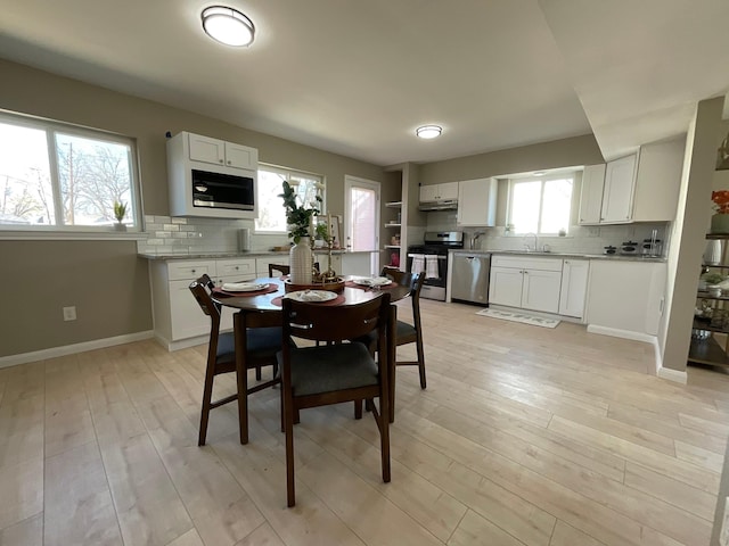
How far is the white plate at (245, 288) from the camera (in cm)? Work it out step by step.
Opposite edges: (220, 287), (269, 287)
Real span ≈ 29.4 cm
Span in the image = 269 − 220 = 49 px
Focal length ≈ 290 px
Depth = focal length × real span / span in the image = 290 × 29.4 / 49 = 174.0 cm
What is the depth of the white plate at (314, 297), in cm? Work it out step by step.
Opposite edges: (284, 295), (337, 297)
Real span ≈ 27.9 cm
Span in the image = √((337 − 284)² + (297 − 295)²) = 53 px
Depth = focal length × real span / span in the image = 290 × 27.9 / 53 = 152.7 cm
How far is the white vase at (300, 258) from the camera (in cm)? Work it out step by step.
Opposite edges: (301, 237), (301, 285)
Real span ≈ 31.5 cm
Span in the image = 285 − 237 = 48 px
Depth = focal length × real span / span in the image = 290 × 31.5 / 48 = 190.3 cm
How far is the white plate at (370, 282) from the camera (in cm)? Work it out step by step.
Opposite edges: (353, 282), (392, 281)
Real span ≈ 27.2 cm
Span in the image = √((392 − 353)² + (282 − 281)²) = 39 px
Depth = focal length × real span / span in the image = 290 × 27.2 / 39 = 202.3 cm
